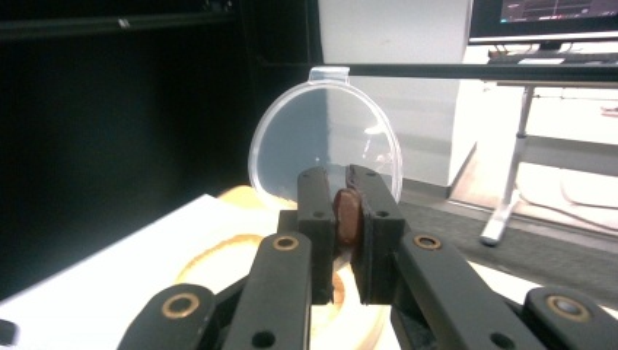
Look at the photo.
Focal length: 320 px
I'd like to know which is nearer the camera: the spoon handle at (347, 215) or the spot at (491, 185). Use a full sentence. Between the spoon handle at (347, 215) and the spot at (491, 185), the one more in the foreground is the spoon handle at (347, 215).
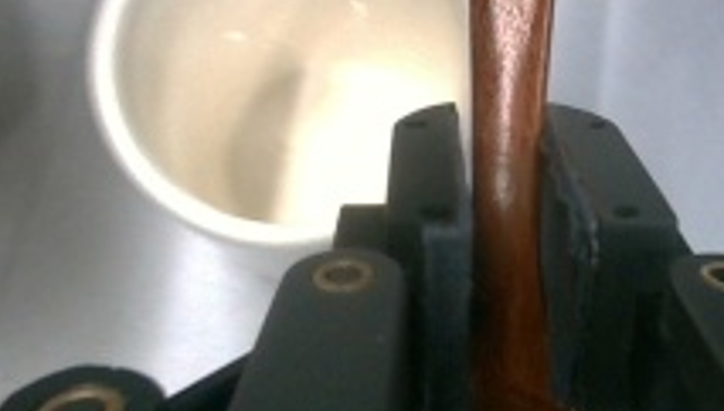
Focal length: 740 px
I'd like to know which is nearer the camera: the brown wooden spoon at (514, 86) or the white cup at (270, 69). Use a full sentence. Between the brown wooden spoon at (514, 86) and the white cup at (270, 69), the one more in the foreground is the brown wooden spoon.
